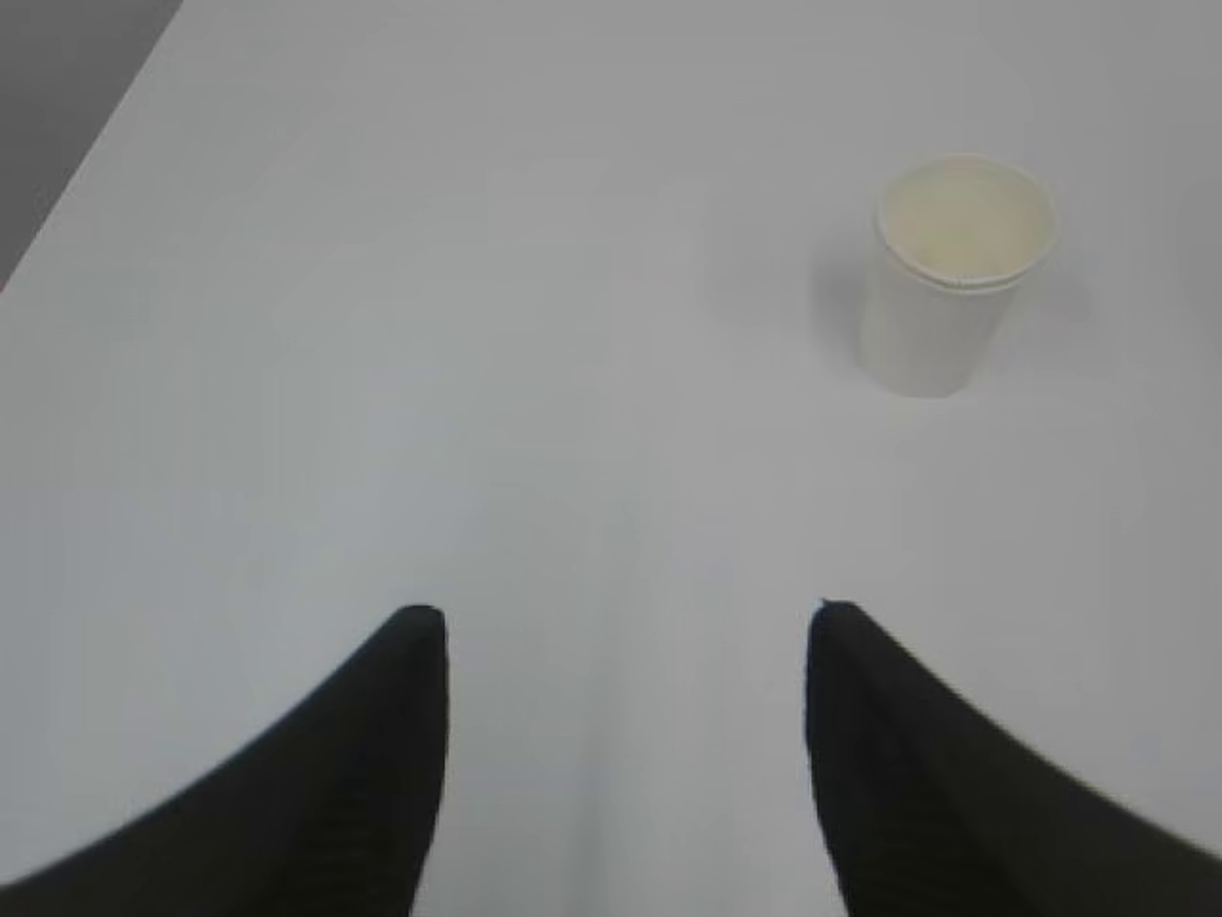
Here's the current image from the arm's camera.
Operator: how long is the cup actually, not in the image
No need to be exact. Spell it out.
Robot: one hundred two millimetres
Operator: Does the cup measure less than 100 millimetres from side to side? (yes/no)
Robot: yes
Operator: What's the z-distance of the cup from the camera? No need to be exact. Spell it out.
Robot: four hundred twelve millimetres
